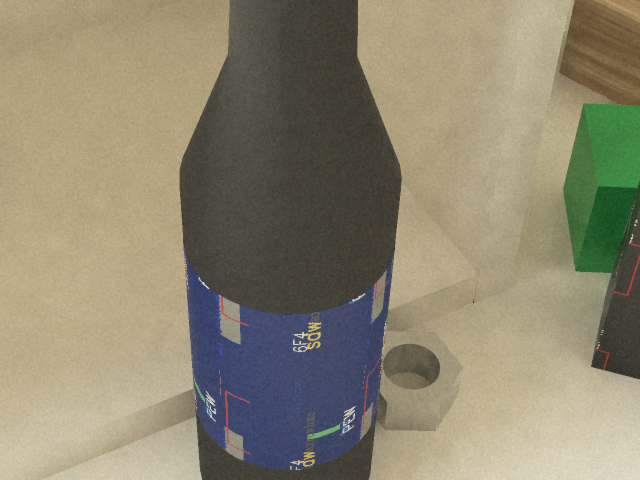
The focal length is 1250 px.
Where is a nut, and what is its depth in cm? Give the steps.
Position in the image: (426, 364)
Edges: (415, 430), (426, 332)
Span in pixels = sqrt((426 - 415)**2 + (430 - 332)**2) = 99 px
Actual span ~ 3.6 cm
Depth = focal length * actual span / span in pixels = 1250 * 3.6 / 99 = 45.5 cm
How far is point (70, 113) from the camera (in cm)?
53.3
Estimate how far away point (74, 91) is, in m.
0.543
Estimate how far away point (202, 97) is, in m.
0.543
